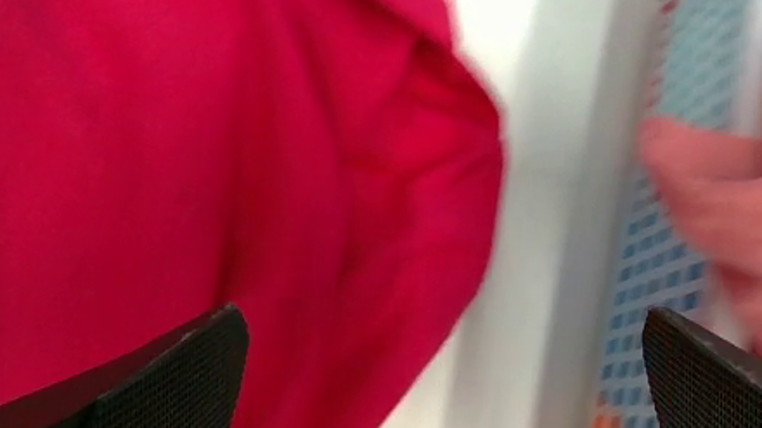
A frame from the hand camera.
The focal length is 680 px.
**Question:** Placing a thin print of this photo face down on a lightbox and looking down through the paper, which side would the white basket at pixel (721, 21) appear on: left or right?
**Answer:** left

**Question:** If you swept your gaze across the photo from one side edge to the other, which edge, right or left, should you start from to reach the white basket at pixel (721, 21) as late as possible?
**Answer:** left

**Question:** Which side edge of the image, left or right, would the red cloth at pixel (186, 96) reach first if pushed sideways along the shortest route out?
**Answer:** left

